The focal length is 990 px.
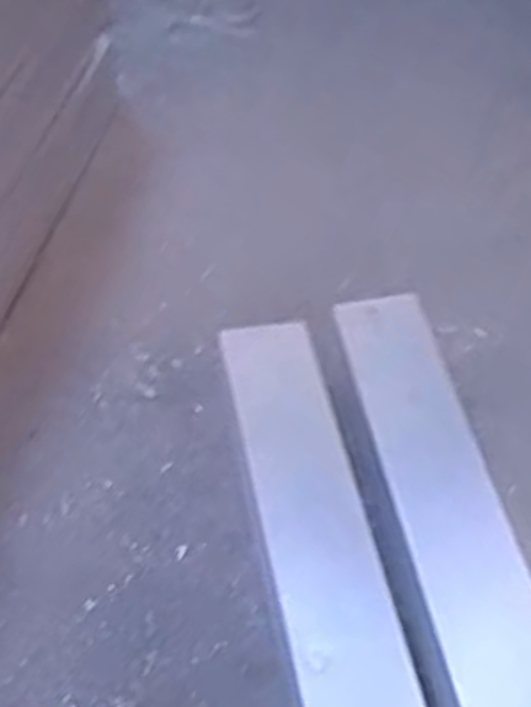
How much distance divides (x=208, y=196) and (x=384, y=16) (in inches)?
23.72

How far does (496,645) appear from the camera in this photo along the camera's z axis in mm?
809

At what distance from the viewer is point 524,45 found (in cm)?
171.6

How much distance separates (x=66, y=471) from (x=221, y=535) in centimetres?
19.7

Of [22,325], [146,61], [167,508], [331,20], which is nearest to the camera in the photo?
[167,508]

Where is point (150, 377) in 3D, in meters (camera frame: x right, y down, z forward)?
(-0.139, 0.031, 1.191)

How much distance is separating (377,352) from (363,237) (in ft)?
1.129

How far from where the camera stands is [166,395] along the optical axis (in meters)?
1.175

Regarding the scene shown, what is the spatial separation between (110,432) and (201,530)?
0.172 metres

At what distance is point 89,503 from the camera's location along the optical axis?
1065mm

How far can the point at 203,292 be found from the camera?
4.300ft

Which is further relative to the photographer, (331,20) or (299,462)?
(331,20)

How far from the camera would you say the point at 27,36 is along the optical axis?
1.295m

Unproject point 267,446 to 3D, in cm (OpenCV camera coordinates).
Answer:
(0.2, 9.4, 97.8)

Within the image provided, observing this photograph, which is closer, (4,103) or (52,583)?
(52,583)

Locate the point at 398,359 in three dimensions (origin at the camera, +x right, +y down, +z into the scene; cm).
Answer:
(14.4, 0.9, 107.2)

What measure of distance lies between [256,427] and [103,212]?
0.561 m

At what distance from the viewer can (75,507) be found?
1062mm

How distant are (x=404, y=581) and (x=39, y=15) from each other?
2.863 ft

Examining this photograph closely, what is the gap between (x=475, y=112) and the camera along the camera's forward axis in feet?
5.182

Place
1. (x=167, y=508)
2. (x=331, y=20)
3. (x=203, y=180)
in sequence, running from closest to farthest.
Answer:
(x=167, y=508) → (x=203, y=180) → (x=331, y=20)

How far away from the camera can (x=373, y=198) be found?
4.753ft

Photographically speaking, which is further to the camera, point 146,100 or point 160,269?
point 146,100
